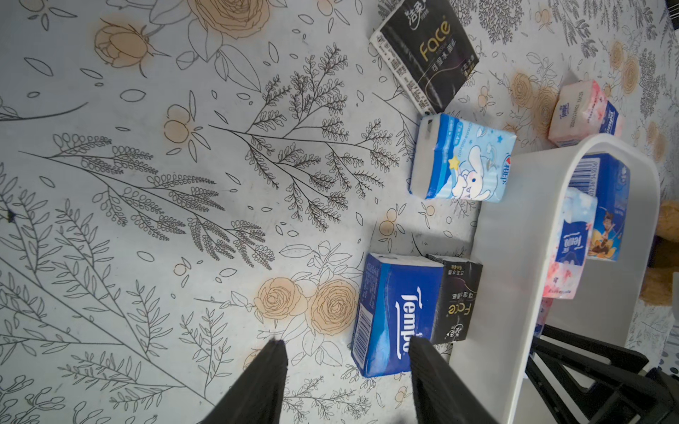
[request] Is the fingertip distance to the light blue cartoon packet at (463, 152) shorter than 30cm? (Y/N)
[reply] Y
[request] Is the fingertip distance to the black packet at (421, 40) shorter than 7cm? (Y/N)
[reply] N
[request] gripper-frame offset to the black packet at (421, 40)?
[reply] 4.6cm right, then 11.0cm up, then 10.8cm forward
